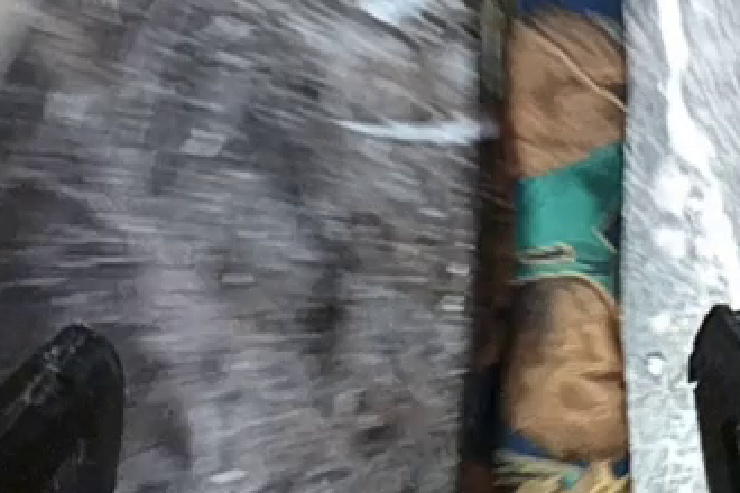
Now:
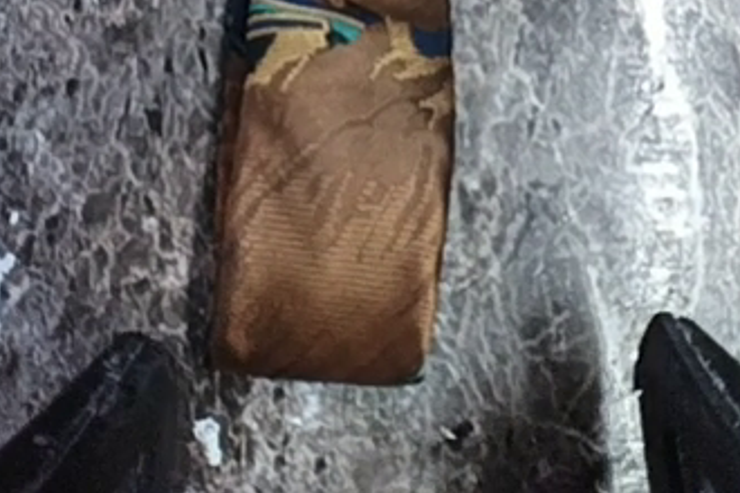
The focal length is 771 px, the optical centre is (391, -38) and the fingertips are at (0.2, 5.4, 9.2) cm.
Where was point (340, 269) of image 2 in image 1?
out of view
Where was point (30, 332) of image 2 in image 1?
out of view
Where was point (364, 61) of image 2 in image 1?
[582, 491]
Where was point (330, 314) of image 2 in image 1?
out of view
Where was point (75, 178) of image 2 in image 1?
out of view
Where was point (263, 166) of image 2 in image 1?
out of view
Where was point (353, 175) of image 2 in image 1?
out of view
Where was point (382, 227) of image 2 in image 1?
out of view
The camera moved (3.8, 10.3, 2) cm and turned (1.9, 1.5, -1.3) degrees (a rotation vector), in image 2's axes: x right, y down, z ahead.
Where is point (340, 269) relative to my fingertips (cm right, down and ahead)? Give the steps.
Same point in image 1: out of view, so can't triangulate
Estimated depth ≈ 9.9 cm
Right of the camera ≈ -0.7 cm
Down from the camera ≈ 4.2 cm
From the fingertips = (right, down, depth) − fingertips = (-0.7, 4.2, 9.9) − (0.2, 5.4, 9.2) = (-0.9, -1.2, 0.7) cm
Between the fingers? maybe
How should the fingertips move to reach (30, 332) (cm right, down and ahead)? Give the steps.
Same point in image 1: out of view, so can't triangulate
Estimated depth ≈ 11.1 cm
Right of the camera ≈ -6.2 cm
Down from the camera ≈ 6.3 cm
From the fingertips = (right, down, depth) − fingertips = (-6.2, 6.3, 11.1) − (0.2, 5.4, 9.2) = (-6.4, 0.9, 1.9) cm
Between the fingers? no
